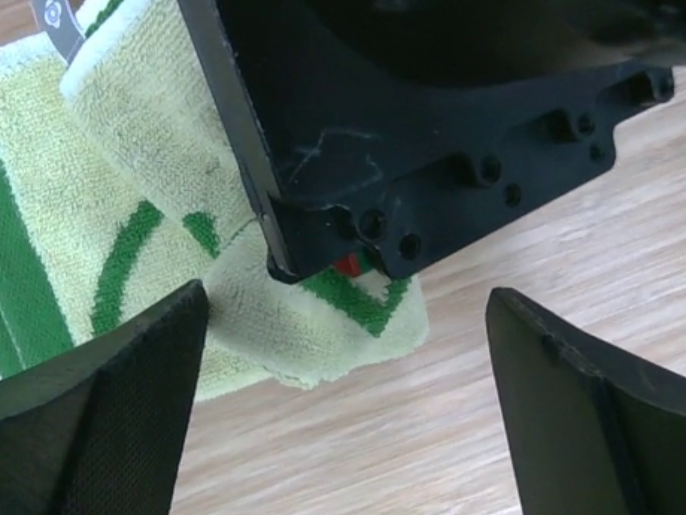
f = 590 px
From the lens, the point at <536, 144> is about 9.1 cm away.
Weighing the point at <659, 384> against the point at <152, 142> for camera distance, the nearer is the point at <659, 384>.
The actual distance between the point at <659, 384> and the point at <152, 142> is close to 12.6 cm.
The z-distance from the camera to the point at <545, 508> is 11.0 cm.
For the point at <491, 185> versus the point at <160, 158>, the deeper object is the point at <160, 158>.
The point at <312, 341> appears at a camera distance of 15.2 cm.
